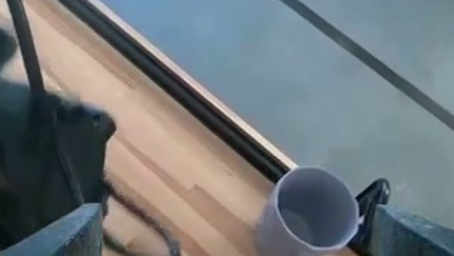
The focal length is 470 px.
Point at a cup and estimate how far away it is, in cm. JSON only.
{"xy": [310, 218], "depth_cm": 50.4}
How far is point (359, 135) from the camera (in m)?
1.727
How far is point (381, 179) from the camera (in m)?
0.547
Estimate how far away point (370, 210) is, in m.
0.529
